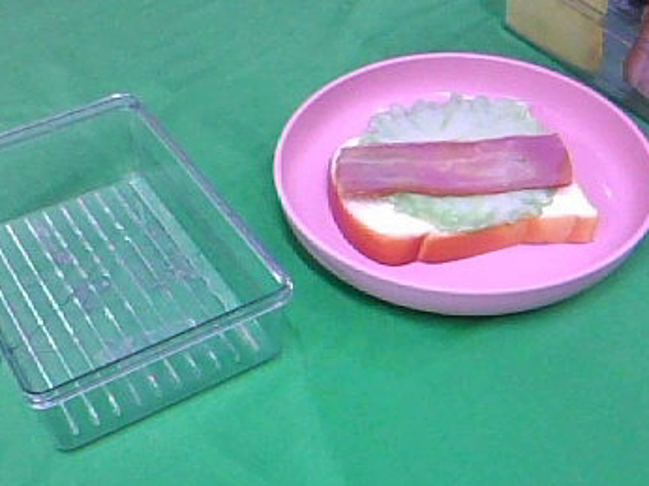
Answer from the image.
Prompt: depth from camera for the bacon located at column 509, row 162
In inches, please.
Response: 20.2 in

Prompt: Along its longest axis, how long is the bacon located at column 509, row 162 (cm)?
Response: 12.7 cm

